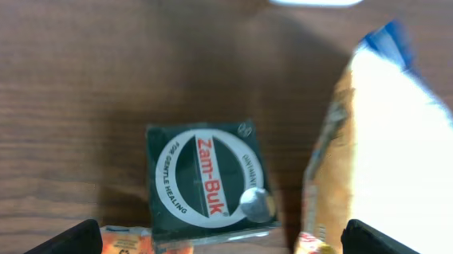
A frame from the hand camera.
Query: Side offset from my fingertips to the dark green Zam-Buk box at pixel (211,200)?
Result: left by 3 mm
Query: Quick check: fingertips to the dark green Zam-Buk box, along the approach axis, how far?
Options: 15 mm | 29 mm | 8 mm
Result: 29 mm
